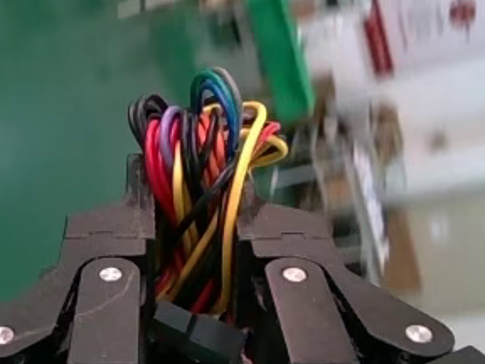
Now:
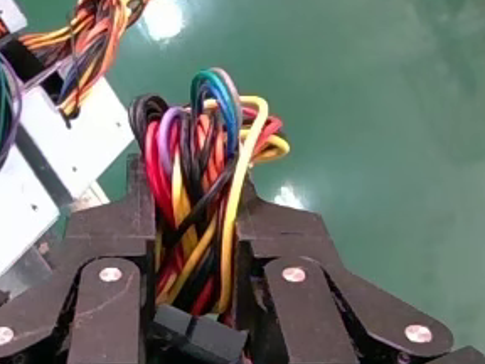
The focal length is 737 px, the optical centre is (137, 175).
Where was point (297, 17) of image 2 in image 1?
[67, 202]
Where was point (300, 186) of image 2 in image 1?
out of view
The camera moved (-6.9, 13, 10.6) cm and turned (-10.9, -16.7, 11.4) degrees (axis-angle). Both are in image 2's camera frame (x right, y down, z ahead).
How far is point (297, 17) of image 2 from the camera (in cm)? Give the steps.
Match in image 1: (67, 202)
Lens distortion: small
With the camera's turn undone = (67, 202) rotated by (10.9, 16.7, -11.4) degrees = (276, 52)
Shift in y = 52 − 17 = 35 px
Pixels from centre = 52 − 175 = -123 px
Depth = (focal length × move down − pixels from centre × move ahead) ÷ shift = (737 × 13 − (-123) × 10.6) ÷ 35 = (9581 − (-1303.8)) ÷ 35 = 10884.8 ÷ 35 = 311.0 cm
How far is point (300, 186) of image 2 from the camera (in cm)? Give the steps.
Match in image 1: out of view, so can't triangulate
Depth by eye ≈ 273.1 cm
